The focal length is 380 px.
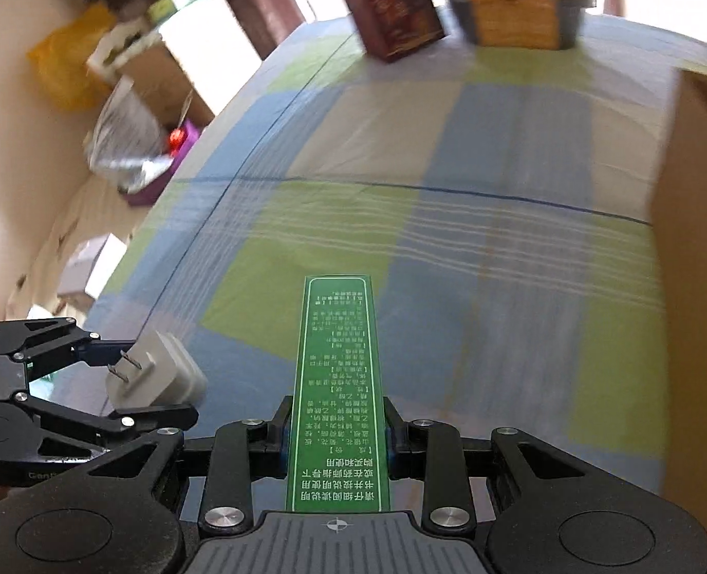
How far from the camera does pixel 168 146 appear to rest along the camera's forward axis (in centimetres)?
102.1

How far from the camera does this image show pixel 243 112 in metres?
0.493

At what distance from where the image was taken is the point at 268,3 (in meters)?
1.214

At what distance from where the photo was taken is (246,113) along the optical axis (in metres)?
0.486

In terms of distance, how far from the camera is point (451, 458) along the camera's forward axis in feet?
0.252

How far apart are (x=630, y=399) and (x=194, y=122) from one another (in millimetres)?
1290

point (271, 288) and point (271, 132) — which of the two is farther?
point (271, 132)

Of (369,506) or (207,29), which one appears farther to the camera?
(207,29)

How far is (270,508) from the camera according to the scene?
204 mm

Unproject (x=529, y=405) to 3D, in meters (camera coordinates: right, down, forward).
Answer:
(0.102, 0.067, 0.198)

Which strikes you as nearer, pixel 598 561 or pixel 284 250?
pixel 598 561

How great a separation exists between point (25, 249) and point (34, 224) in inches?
4.60

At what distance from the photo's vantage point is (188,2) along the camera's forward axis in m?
1.002

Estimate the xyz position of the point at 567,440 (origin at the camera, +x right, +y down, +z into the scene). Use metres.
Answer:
(0.122, 0.084, 0.179)

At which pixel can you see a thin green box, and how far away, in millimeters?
[340, 390], 115 millimeters

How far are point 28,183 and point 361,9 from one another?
5.123 feet

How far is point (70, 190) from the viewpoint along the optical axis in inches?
51.59

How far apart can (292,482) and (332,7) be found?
1.874 m
